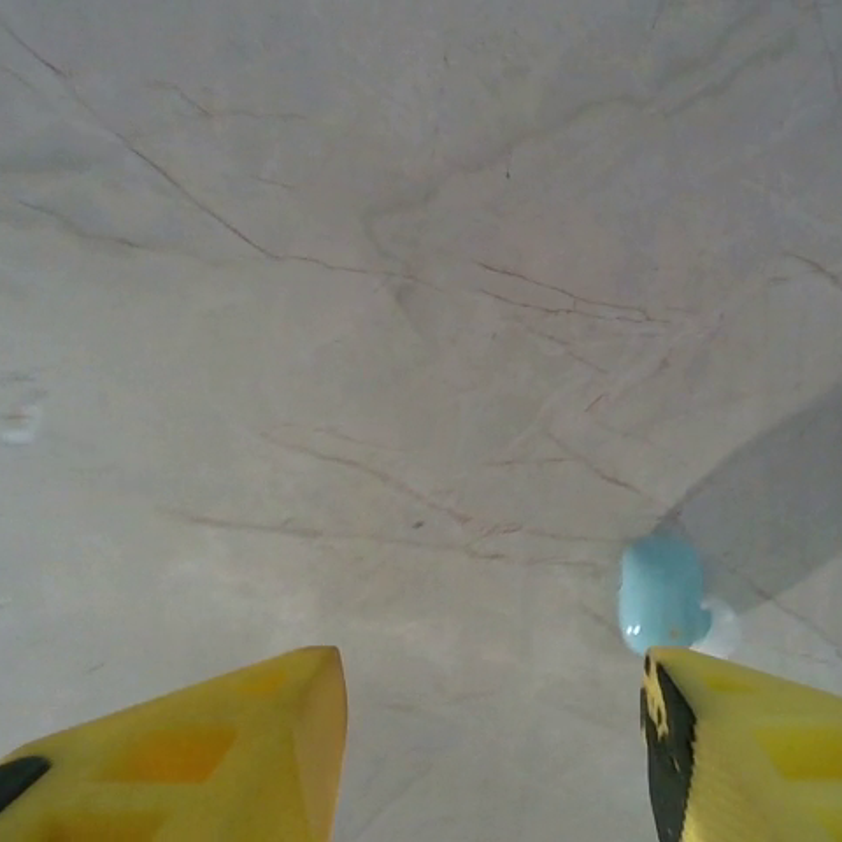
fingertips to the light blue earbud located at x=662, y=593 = 4.3 centimeters
